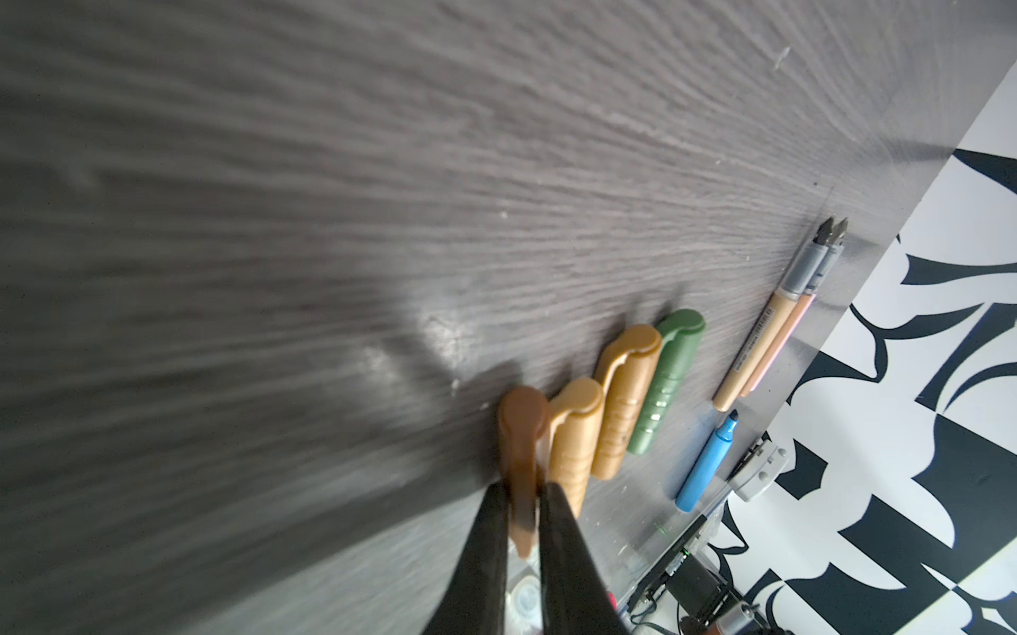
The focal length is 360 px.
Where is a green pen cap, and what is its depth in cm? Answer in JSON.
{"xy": [683, 327], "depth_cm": 11.6}
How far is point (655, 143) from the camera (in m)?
0.08
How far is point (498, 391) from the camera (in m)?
0.08
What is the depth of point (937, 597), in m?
0.56
